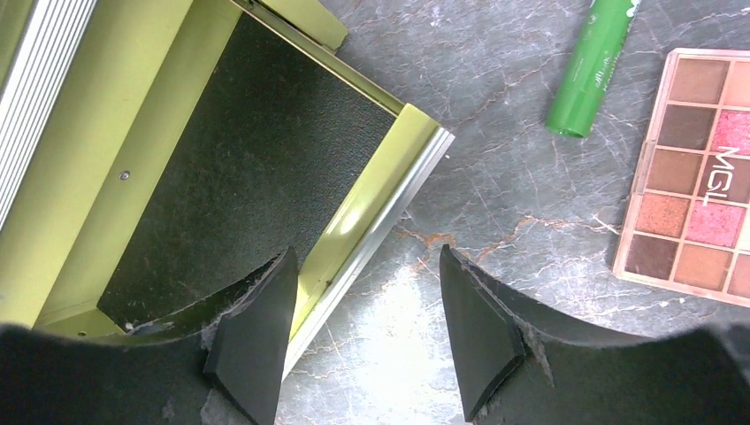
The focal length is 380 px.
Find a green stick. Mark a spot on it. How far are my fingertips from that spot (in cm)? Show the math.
Where the fingertips would meet: at (369, 256), depth ≈ 15.0 cm
Green stick: at (587, 66), depth ≈ 16.4 cm
Ahead = object depth − fingertip depth = 16.4 − 15.0 = 1.4 cm
Right of the fingertips ≈ 9.4 cm
Down from the fingertips ≈ -8.0 cm
Straight-line distance = √(ahead² + right² + down²) = √(1.4² + 9.4² + (-8.0)²) = 12.4 cm
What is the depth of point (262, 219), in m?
0.224
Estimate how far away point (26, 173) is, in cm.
12.4
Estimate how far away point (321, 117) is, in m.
0.208
